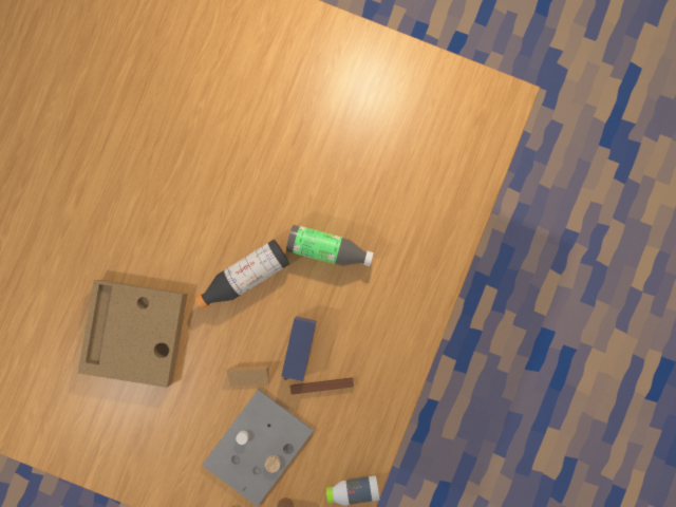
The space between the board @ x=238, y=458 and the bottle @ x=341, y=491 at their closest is 9.1 cm.
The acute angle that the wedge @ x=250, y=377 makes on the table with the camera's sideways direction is 2°.
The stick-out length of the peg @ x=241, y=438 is 1.5 cm.
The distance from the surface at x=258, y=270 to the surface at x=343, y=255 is 17.7 cm.
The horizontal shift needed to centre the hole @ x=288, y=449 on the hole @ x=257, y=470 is 8.0 cm.
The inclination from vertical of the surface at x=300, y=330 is 90°.
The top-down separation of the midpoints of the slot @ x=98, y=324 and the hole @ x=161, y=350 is 14.1 cm.
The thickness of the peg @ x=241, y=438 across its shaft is 2.4 cm.
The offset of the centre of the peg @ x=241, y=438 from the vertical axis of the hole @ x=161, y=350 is 24.8 cm.
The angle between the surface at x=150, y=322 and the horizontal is 0°.
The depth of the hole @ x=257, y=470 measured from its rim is 0.6 cm.
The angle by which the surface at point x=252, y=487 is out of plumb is 90°.
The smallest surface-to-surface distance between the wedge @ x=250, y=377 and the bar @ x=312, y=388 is 4.5 cm.
